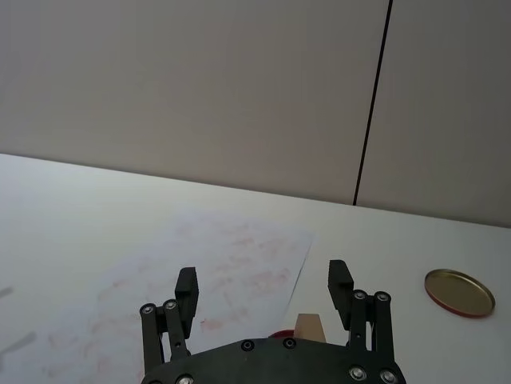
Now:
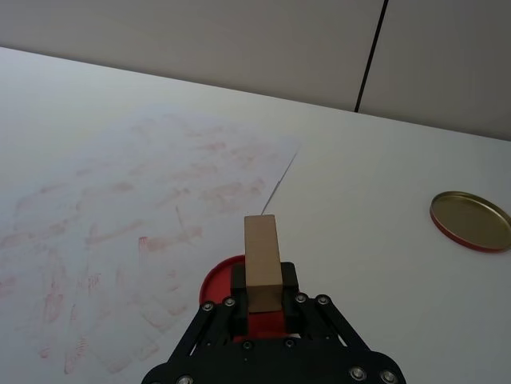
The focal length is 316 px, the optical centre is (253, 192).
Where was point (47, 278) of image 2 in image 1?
[133, 358]
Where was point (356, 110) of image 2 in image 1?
[354, 202]
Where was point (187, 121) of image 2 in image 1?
[219, 220]
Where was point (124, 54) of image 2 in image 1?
[161, 165]
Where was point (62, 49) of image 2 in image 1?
[108, 162]
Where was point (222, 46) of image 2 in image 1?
[242, 159]
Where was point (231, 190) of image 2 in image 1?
[265, 277]
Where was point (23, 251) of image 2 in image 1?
[109, 336]
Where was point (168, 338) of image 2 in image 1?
out of view
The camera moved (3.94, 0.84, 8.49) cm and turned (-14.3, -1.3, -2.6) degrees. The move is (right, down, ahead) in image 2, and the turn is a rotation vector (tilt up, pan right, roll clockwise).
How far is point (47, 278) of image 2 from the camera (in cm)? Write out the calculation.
Match in image 1: (133, 358)
Lens distortion: small
Without the rotation = (133, 358) rotated by (14.3, 1.3, 2.6) degrees = (146, 262)
Disparity in x = 146 - 47 = 99 px
Pixels from centre = 146 - 253 = -107 px
Depth = (focal length × move right - pixels from centre × move ahead) / disparity = (316 × 3.94 - (-107) × 8.49) / 99 = (1245.04 - (-908.43)) / 99 = 2153.47 / 99 = 21.8 cm
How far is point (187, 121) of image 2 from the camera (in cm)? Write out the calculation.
Match in image 1: (219, 220)
Lens distortion: small
Without the rotation = (219, 220) rotated by (14.3, 1.3, 2.6) degrees = (227, 139)
Disparity in x = 227 - 187 = 40 px
Pixels from centre = 227 - 253 = -26 px
Depth = (focal length × move right - pixels from centre × move ahead) / disparity = (316 × 3.94 - (-26) × 8.49) / 40 = (1245.04 - (-220.74)) / 40 = 1465.78 / 40 = 36.6 cm
